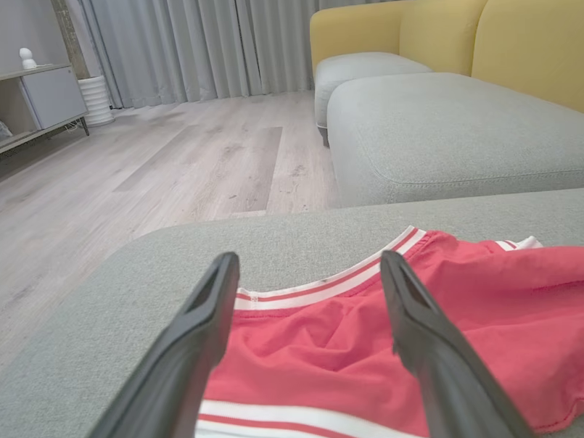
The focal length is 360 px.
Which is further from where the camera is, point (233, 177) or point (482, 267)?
point (233, 177)

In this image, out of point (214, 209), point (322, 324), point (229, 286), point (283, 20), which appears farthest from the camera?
point (283, 20)

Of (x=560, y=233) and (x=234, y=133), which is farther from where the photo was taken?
(x=234, y=133)

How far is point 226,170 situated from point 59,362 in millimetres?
1473

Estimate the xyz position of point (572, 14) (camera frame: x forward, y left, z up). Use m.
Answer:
(0.866, -0.721, 0.530)

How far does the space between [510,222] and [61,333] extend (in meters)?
0.434

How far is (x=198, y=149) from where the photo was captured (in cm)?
208.2

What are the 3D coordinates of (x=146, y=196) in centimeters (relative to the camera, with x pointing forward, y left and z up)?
(152.1, 61.1, 9.5)

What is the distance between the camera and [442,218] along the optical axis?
374 millimetres

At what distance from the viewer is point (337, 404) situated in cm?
18.1

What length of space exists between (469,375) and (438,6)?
214.6cm

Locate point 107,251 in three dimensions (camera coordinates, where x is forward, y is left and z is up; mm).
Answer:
(1150, 589, -104)

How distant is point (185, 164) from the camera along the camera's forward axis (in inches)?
73.21

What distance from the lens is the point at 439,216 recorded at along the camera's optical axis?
1.256 feet

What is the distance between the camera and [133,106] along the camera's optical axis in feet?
11.947

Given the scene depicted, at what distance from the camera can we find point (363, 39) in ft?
8.587

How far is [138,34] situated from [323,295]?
151.09 inches

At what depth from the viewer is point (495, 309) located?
217 mm

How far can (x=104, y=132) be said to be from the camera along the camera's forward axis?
2767 mm

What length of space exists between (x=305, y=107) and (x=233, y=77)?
110.7cm

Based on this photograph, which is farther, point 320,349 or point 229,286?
point 320,349

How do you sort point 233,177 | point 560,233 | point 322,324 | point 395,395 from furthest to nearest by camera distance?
point 233,177 → point 560,233 → point 322,324 → point 395,395

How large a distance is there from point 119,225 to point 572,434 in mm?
1381
